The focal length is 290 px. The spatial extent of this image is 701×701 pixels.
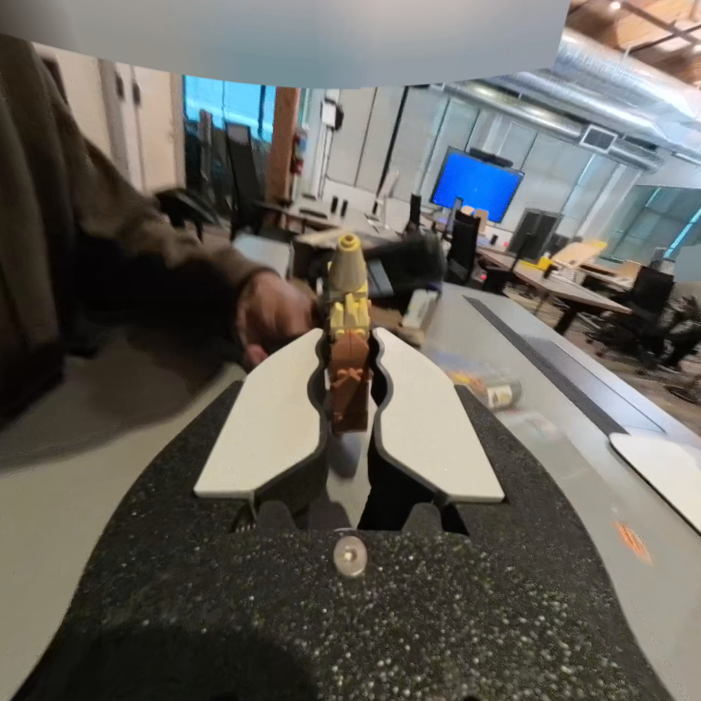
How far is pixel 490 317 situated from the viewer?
0.657 metres

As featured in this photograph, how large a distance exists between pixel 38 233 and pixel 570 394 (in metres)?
0.619

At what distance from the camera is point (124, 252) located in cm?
28.2

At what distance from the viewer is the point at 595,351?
11.450ft

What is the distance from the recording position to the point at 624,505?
0.276 metres

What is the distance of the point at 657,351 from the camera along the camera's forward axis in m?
3.332

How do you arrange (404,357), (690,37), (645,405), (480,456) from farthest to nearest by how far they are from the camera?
(690,37)
(645,405)
(404,357)
(480,456)

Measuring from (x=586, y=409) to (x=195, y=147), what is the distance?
4821 mm

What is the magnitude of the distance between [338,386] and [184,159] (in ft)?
15.442

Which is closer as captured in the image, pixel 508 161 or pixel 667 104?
pixel 667 104

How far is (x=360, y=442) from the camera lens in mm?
255

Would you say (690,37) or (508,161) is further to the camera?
(508,161)

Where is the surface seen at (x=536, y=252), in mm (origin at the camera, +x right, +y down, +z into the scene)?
(1206, -638, 1907)

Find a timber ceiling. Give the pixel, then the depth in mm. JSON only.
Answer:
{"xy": [644, 22], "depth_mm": 3376}

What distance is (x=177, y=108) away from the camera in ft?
10.707

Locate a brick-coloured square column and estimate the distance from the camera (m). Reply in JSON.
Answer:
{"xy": [284, 144], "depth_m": 2.510}

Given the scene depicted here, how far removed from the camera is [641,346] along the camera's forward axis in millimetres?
3432

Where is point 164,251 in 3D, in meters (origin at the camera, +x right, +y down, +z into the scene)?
(-0.182, -0.097, 0.287)

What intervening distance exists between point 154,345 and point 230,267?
10.6cm
